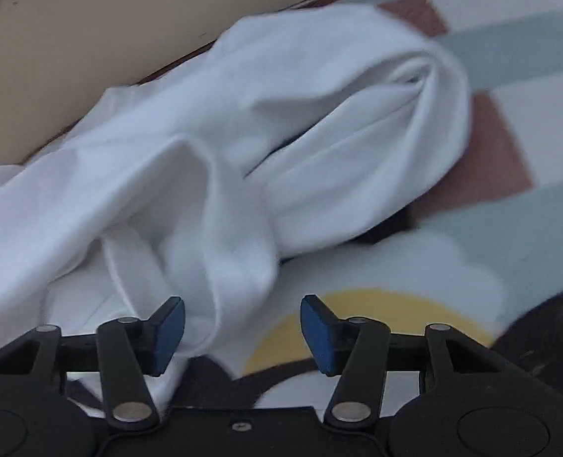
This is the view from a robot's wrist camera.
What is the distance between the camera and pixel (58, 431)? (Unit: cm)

4.5cm

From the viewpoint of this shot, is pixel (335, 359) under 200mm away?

Yes

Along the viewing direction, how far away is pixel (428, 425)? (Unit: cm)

5.3cm

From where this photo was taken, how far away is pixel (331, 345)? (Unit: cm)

9.7cm

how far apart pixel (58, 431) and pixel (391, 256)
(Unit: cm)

18.2cm

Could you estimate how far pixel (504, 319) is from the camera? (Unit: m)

0.158m

